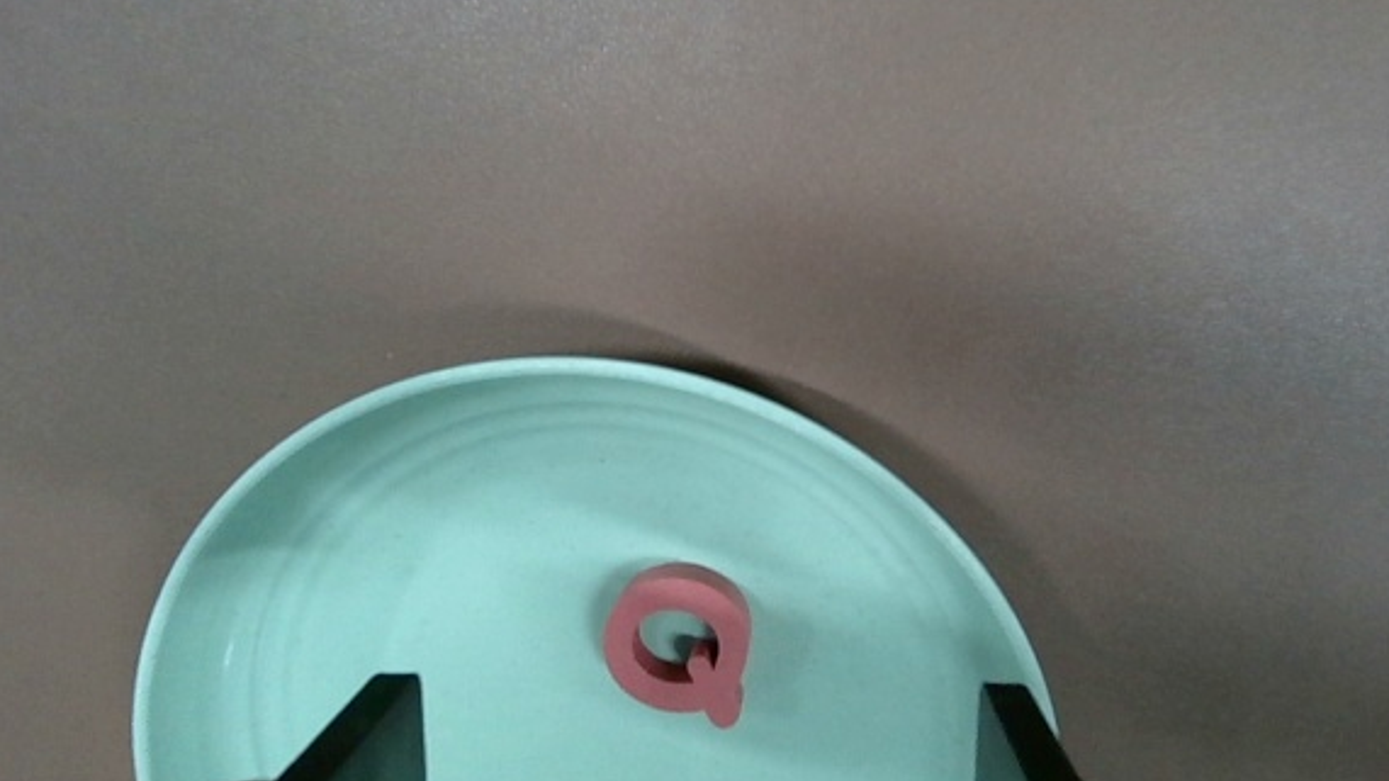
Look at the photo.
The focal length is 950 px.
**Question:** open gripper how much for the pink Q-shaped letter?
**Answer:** That'd be about 3.1cm.

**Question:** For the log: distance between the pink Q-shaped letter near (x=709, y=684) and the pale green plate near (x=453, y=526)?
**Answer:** I'd say 6.7cm.

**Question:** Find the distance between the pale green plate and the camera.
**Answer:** Close to 21.0cm.

